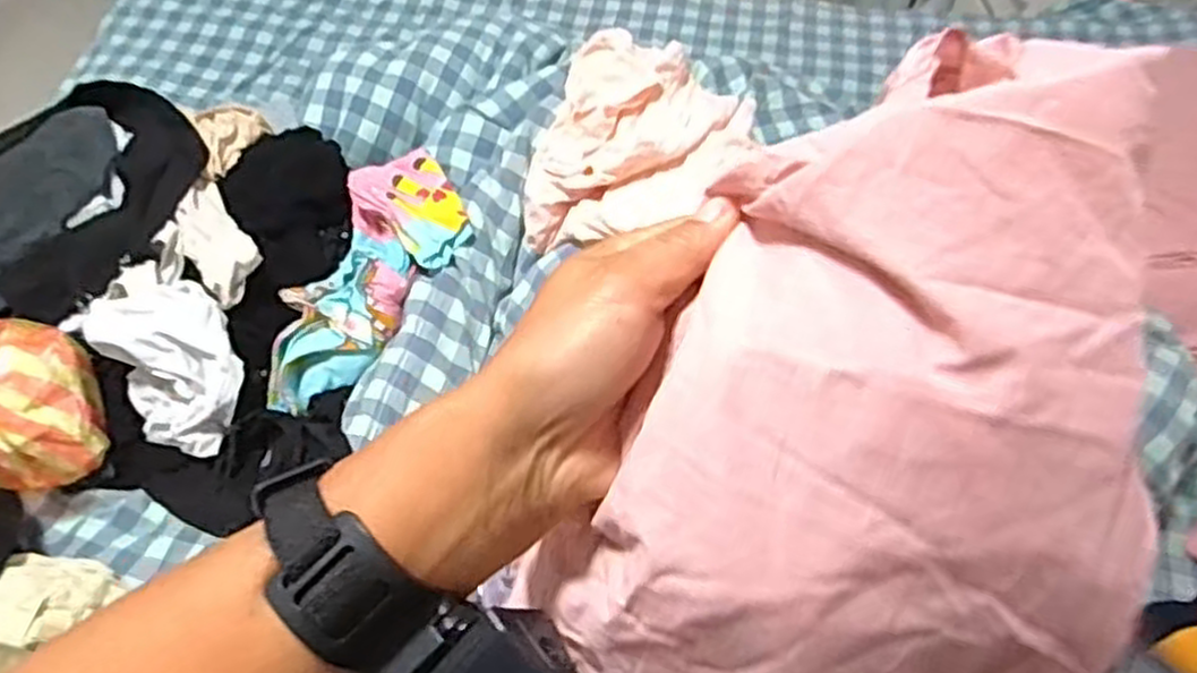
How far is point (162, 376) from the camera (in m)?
0.91
